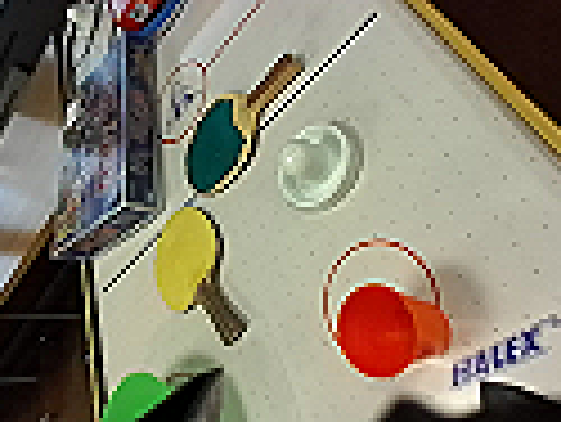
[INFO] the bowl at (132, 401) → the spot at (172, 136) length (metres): 0.45
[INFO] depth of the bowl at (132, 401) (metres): 0.58
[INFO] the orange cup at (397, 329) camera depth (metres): 0.37
